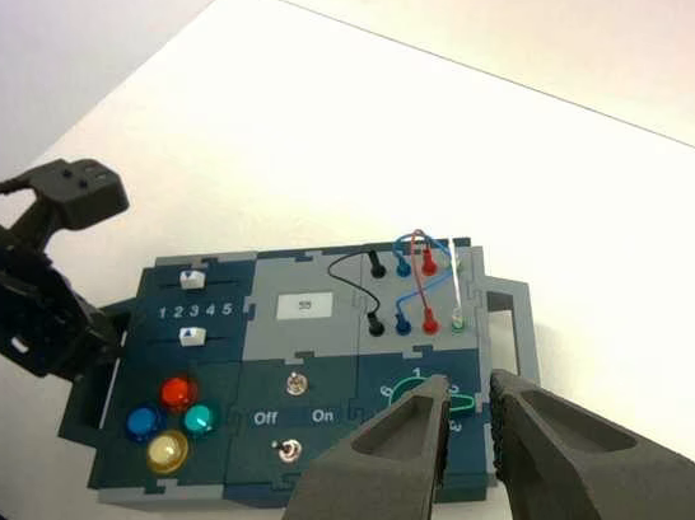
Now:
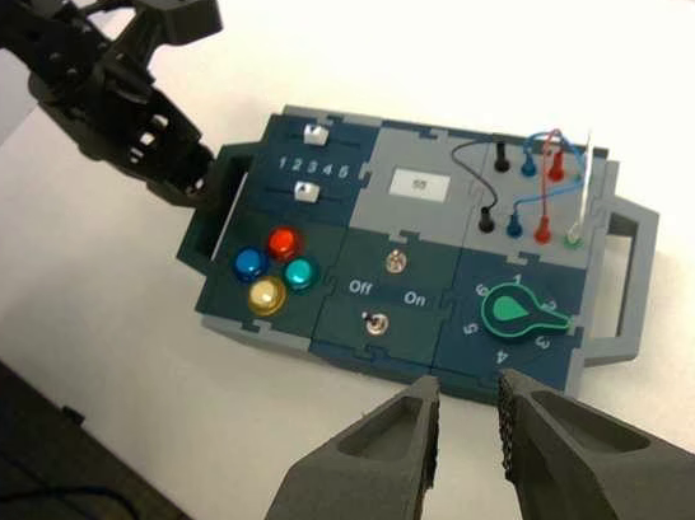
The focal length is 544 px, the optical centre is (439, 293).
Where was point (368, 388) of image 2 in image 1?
hidden
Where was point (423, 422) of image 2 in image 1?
on the gripper
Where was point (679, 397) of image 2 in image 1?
hidden
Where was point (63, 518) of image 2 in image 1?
out of view
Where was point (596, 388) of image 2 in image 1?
hidden
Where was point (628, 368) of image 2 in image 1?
hidden
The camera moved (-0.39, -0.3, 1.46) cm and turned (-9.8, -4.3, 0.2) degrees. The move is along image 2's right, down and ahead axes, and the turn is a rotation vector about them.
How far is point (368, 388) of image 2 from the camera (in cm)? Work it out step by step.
Same point in image 1: hidden, so can't triangulate
Depth by eye ≈ 50.7 cm
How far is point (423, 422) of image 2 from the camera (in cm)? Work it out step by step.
Same point in image 1: it moves with the camera, so can't triangulate
Depth by eye ≈ 10.1 cm
